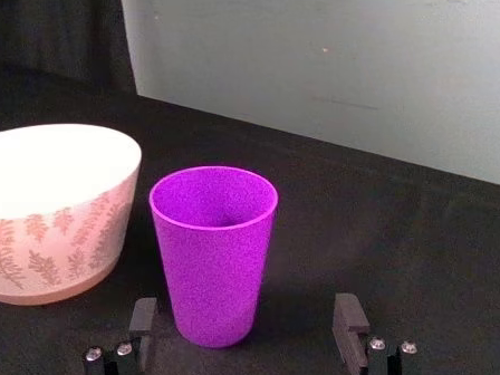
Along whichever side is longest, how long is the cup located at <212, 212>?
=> 0.095 m.
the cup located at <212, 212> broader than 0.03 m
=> Yep.
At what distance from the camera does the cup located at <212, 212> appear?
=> 0.260 m.
